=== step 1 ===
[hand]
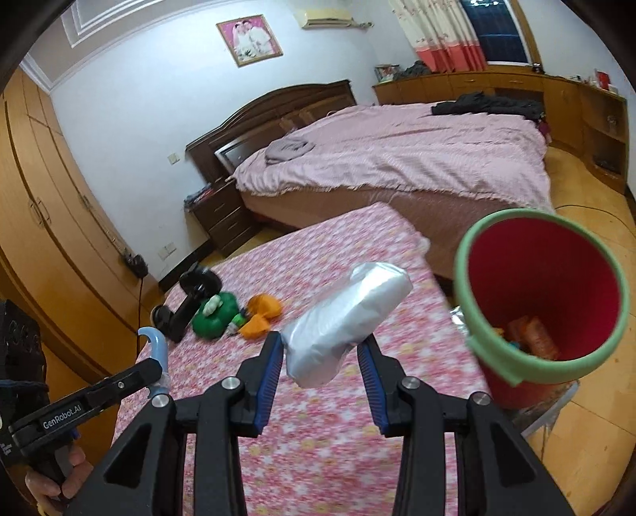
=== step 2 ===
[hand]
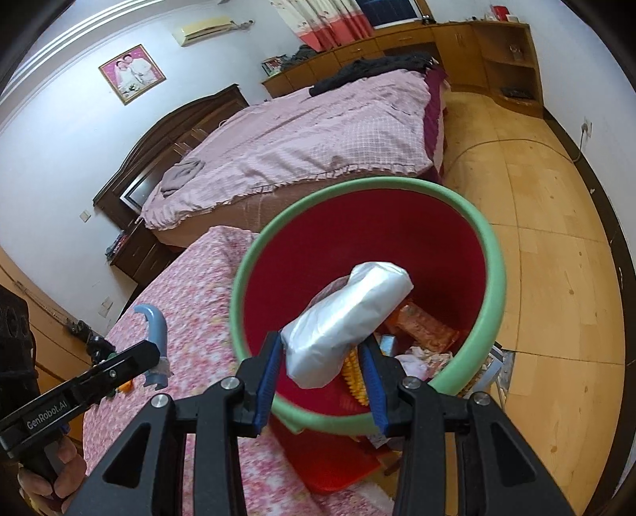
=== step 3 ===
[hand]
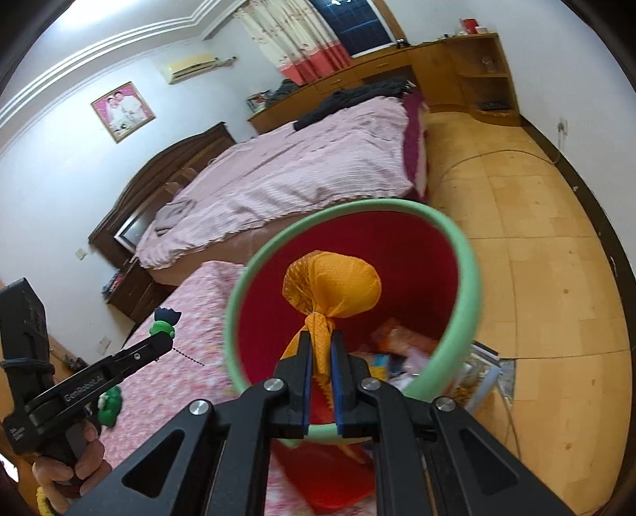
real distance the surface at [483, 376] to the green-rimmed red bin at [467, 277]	264 mm
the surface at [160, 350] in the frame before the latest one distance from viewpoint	138 mm
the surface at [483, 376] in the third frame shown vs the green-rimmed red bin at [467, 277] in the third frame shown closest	The green-rimmed red bin at [467, 277] in the third frame shown
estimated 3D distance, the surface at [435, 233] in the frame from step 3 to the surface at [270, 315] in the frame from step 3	208 mm
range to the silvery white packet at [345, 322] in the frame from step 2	100 mm
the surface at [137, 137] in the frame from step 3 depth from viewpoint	1809 mm
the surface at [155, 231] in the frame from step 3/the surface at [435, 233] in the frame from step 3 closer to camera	The surface at [435, 233] in the frame from step 3
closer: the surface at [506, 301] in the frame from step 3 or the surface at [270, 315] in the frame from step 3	The surface at [270, 315] in the frame from step 3
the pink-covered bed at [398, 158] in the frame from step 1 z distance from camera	795 mm
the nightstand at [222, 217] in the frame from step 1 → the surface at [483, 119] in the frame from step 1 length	1915 mm
